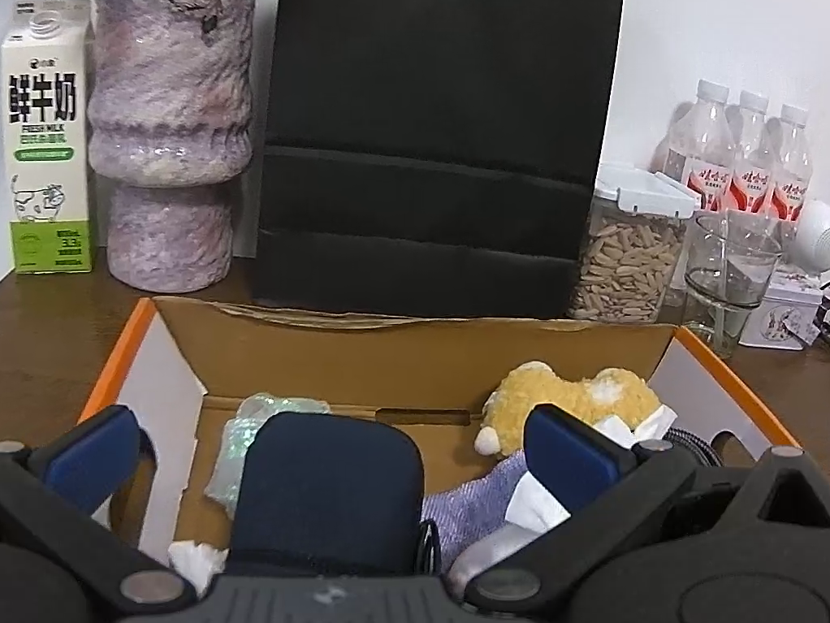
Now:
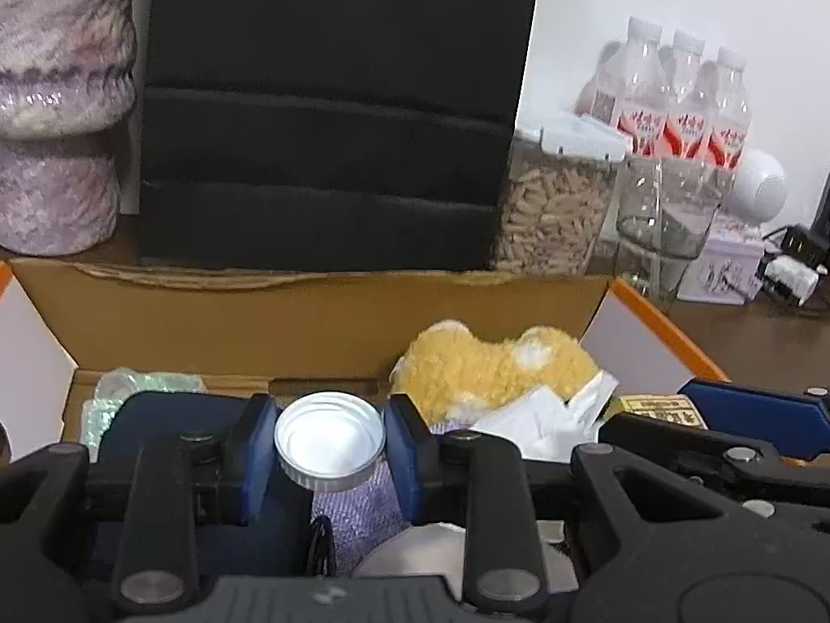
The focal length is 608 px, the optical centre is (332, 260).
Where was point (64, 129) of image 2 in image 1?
[190, 180]
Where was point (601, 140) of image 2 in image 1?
[672, 197]
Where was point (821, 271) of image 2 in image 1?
out of view
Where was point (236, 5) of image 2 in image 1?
[348, 74]
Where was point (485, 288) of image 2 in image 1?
[568, 334]
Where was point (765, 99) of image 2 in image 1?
[826, 152]
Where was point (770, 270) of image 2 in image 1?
[828, 317]
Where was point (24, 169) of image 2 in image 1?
[149, 213]
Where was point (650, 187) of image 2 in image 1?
[716, 240]
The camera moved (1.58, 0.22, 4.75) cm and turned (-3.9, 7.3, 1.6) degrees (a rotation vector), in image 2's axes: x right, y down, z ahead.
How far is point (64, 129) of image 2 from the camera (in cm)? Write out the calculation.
Match in image 1: (190, 180)
Lens distortion: too large to triangulate
Estimated depth: about 36.6 cm
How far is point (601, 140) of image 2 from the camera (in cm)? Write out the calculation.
Match in image 1: (672, 197)
Lens distortion: too large to triangulate
Estimated depth: about 42.0 cm
